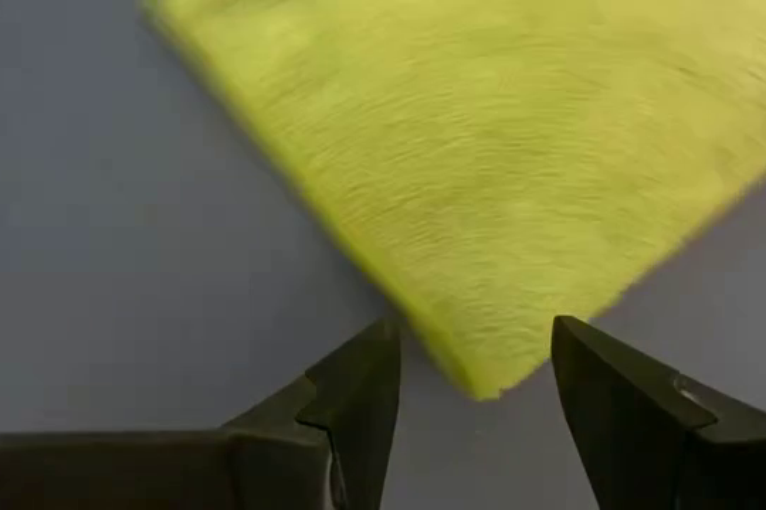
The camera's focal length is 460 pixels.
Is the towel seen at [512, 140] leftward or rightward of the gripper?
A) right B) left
A)
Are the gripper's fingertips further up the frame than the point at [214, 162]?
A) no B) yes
A)
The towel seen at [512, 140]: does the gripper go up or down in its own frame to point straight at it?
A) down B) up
B)
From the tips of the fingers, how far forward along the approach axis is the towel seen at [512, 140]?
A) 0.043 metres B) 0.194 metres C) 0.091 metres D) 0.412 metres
A)
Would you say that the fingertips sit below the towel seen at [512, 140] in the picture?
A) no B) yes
B)
